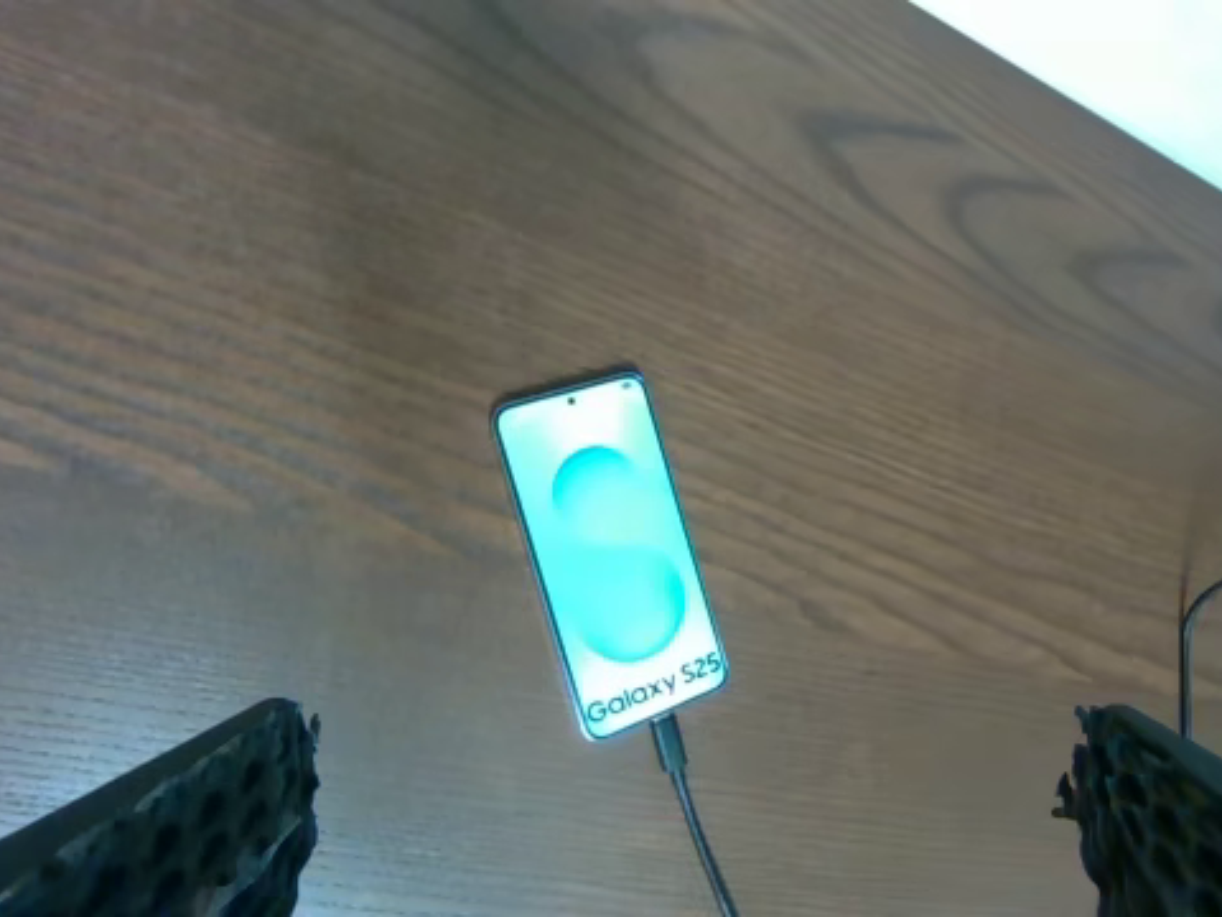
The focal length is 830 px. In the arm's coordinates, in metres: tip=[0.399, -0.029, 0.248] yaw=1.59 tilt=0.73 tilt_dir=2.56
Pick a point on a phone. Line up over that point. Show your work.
Phone: at (579, 436)
Spot straight below the gripper: (395, 617)
Error right in the picture ≈ 0.069 m
Error up in the picture ≈ 0.076 m
Picture right, in the arm's axes = (cos(yaw), sin(yaw)) = (cos(1.59), sin(1.59)) = (-0.019, 1.000)
Picture up, in the arm's axes = (-sin(yaw), cos(yaw)) = (-1.000, -0.019)
Move = error right × picture right + error up × picture up = 0.069 × (-0.019, 1.000) + 0.076 × (-1.000, -0.019) = (-0.077, 0.068) m
New position = tip + move = (0.399, -0.029) + (-0.077, 0.068) = (0.322, 0.039) m
Distance to move = √((-0.077)² + 0.068²) = 0.103 m
Lined up before the move (within 0.02 m)? 0.103 ≥ 0.02, so no
